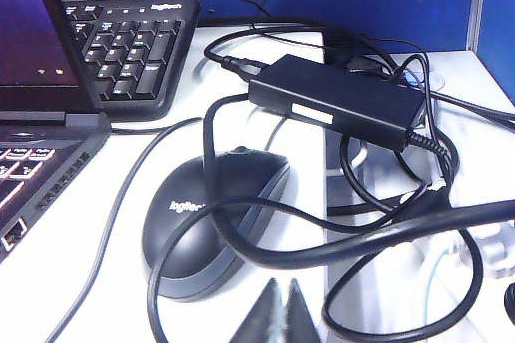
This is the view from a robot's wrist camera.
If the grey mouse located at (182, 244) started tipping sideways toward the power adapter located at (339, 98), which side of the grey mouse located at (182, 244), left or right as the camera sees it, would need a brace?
Right

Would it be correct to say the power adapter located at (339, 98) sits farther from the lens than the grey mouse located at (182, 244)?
Yes

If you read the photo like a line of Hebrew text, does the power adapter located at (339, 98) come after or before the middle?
Before

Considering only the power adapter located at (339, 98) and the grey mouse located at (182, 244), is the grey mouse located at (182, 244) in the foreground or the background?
The foreground

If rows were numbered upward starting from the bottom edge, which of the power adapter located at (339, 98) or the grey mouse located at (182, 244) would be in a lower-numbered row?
The grey mouse

